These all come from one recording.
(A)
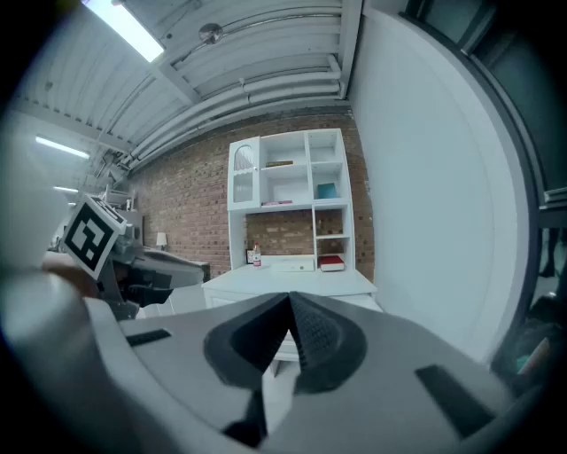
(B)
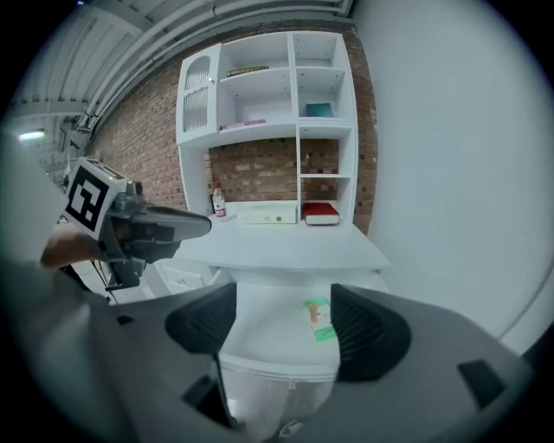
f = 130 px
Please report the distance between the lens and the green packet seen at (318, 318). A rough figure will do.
31 centimetres

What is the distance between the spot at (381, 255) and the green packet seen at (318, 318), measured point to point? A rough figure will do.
30 centimetres

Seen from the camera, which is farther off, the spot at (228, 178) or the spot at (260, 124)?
The spot at (228, 178)

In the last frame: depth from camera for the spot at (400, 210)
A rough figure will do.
61 centimetres

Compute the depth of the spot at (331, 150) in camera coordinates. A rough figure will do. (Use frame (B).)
82 centimetres

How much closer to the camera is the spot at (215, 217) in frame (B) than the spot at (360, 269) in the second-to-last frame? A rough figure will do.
33 centimetres

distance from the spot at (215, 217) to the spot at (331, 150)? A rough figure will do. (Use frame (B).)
95 centimetres

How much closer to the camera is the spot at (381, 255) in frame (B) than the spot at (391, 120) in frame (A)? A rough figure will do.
26 centimetres

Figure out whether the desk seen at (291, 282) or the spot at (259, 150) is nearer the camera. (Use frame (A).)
The desk seen at (291, 282)

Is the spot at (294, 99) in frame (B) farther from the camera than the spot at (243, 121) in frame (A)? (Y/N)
N

